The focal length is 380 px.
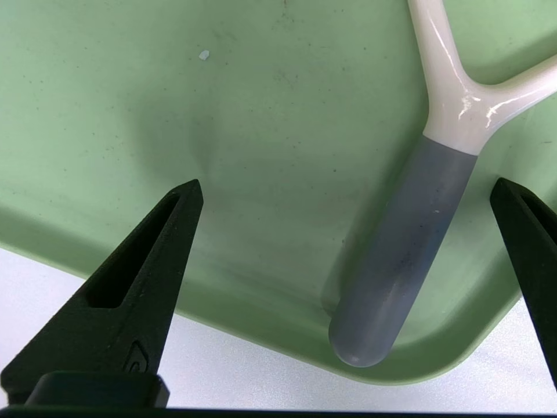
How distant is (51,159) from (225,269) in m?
0.07

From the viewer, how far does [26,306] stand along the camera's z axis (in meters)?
0.17

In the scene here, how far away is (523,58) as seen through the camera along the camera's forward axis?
0.09 meters

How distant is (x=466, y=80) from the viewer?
3.62 inches

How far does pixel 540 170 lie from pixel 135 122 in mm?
120

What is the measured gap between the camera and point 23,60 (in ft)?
0.37

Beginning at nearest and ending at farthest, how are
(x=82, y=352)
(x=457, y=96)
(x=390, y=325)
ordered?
(x=82, y=352)
(x=457, y=96)
(x=390, y=325)

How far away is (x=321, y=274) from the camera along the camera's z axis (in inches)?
5.16

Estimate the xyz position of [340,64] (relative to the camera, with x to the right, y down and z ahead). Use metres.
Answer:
(0.016, -0.038, 0.099)

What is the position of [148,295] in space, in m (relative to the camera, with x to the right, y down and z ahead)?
(-0.027, 0.018, 0.081)

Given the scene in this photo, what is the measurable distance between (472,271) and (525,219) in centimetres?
3.9

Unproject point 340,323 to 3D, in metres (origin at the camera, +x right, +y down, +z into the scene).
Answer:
(0.021, 0.039, 0.125)

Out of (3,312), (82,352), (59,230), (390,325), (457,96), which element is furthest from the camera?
(3,312)

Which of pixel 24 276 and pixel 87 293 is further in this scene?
pixel 24 276

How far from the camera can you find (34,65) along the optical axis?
0.11 m

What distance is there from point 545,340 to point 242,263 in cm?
9.2

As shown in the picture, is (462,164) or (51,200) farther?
(51,200)

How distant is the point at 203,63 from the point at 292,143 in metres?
0.03

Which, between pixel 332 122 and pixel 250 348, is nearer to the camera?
pixel 332 122

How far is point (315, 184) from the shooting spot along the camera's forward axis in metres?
0.12

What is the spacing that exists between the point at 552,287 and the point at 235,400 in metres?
0.14

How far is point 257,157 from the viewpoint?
4.53 inches

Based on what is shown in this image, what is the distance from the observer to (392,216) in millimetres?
108
